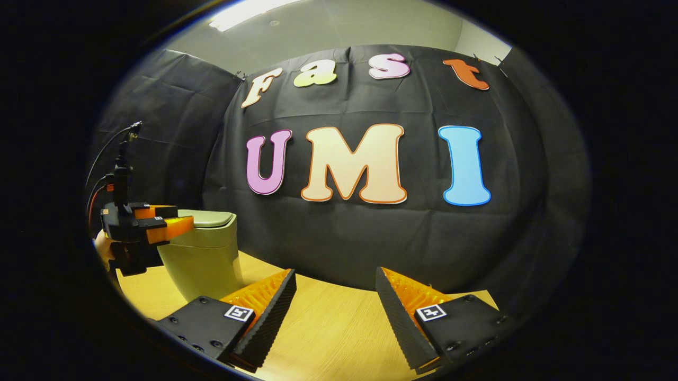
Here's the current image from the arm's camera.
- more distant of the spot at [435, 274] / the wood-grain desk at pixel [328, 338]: the spot at [435, 274]
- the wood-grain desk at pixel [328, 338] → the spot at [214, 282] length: 0.280 meters
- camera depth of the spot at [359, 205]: 0.529 meters
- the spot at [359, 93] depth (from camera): 0.530 meters
